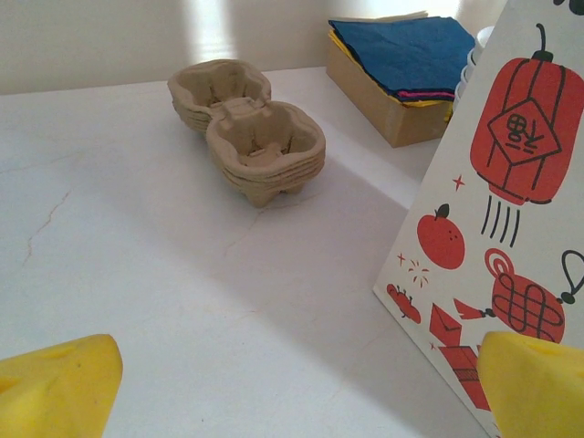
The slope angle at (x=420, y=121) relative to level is 88°.
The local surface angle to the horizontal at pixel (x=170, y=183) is 0°.
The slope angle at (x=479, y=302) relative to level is 90°.
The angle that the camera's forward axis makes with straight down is 41°.
